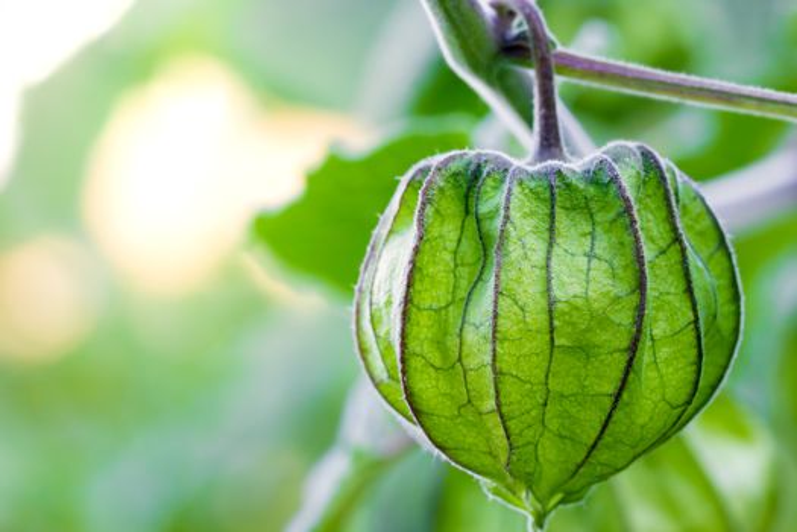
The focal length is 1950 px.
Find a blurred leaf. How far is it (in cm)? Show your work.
Position in the image: (348, 204)
Endpoints: (283, 260), (450, 122)
Apparent span = sqrt((450 - 283)**2 + (260 - 122)**2) = 217 px
Physical span ~ 2.7 cm
Depth = focal length * physical span / apparent span = 1950 * 2.7 / 217 = 24.3 cm
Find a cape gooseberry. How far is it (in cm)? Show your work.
Position in the image: (547, 313)
Endpoints: (355, 335), (738, 295)
Apparent span = sqrt((738 - 355)**2 + (335 - 295)**2) = 385 px
Physical span ~ 3.6 cm
Depth = focal length * physical span / apparent span = 1950 * 3.6 / 385 = 18.2 cm
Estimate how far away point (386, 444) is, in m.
0.231
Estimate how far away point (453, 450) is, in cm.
18.2
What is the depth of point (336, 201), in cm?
24.0
